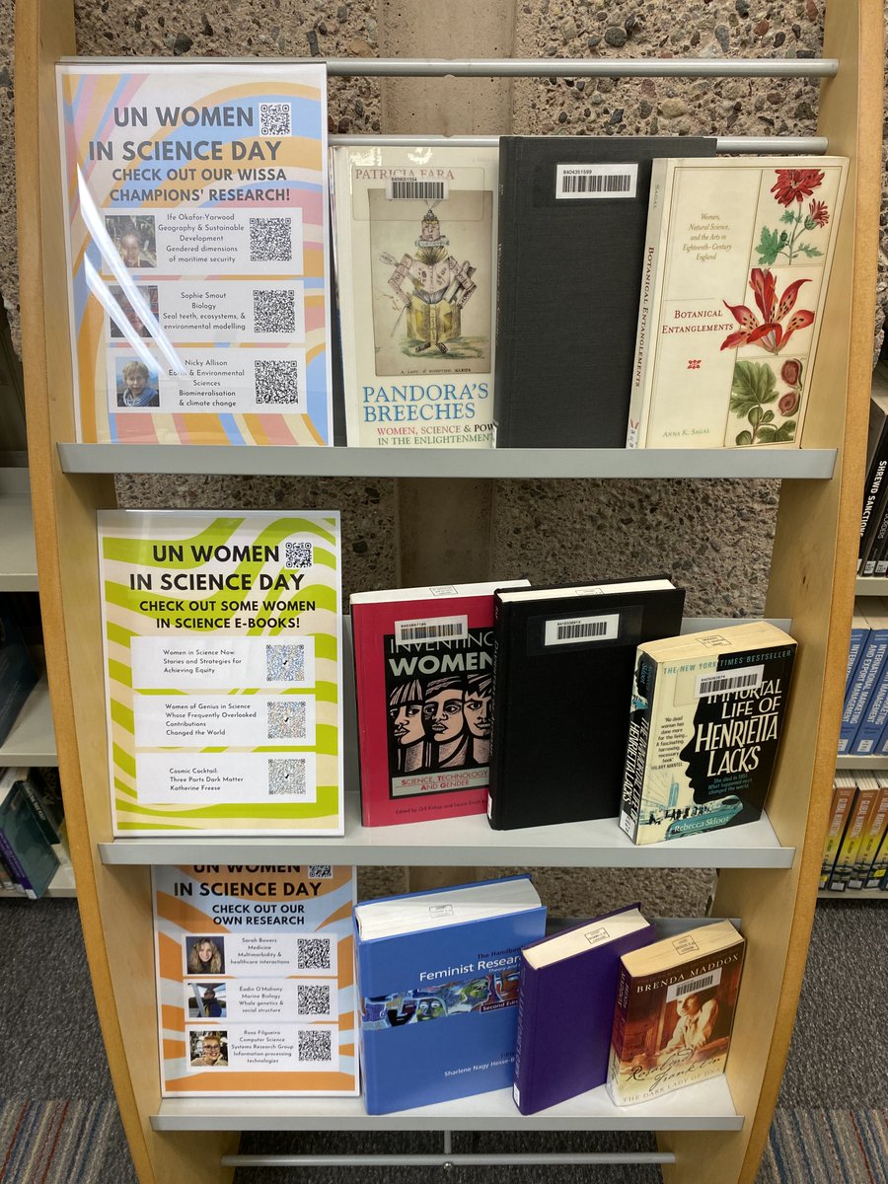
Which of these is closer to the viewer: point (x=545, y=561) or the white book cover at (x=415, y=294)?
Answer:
The white book cover at (x=415, y=294).
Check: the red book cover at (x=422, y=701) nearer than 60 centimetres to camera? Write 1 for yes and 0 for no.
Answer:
0
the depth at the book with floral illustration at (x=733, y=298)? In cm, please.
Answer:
91.8 centimetres.
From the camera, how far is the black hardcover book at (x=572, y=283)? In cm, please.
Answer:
90.9 centimetres.
